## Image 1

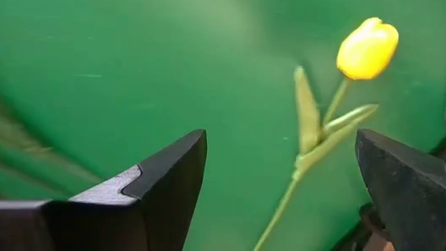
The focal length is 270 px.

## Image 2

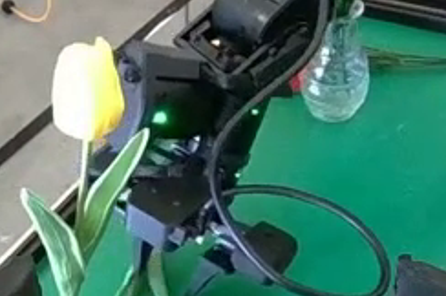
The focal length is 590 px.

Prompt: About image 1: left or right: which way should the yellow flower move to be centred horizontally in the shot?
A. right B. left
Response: B

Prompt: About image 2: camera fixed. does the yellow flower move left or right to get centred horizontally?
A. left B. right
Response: B

